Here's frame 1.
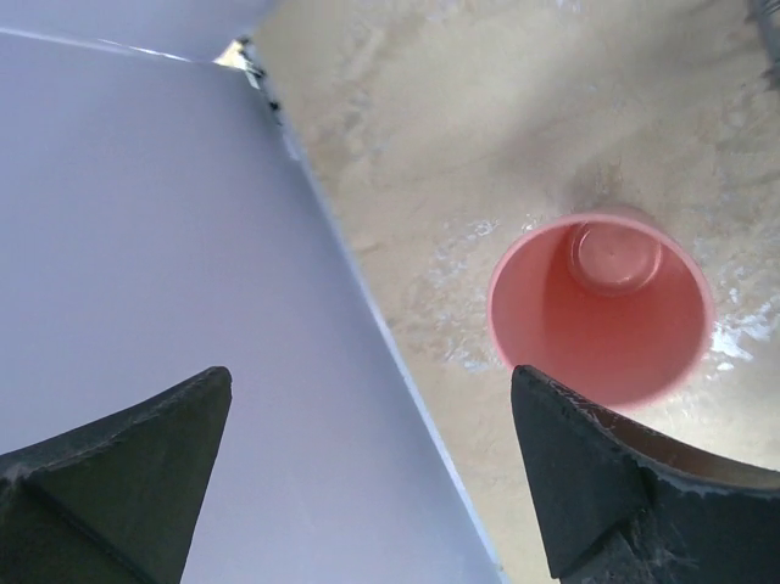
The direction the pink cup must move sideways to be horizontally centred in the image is left.
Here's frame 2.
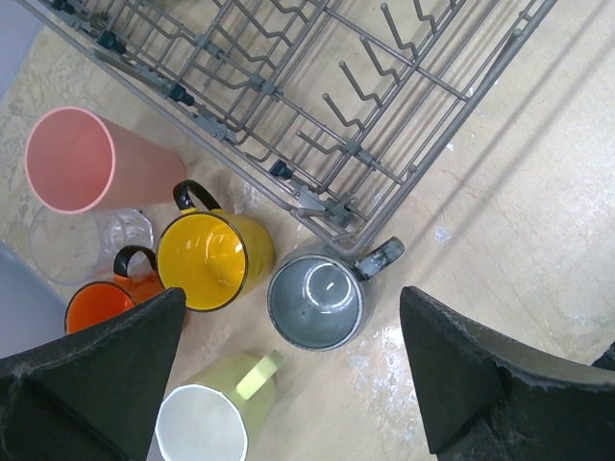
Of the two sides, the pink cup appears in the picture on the left.
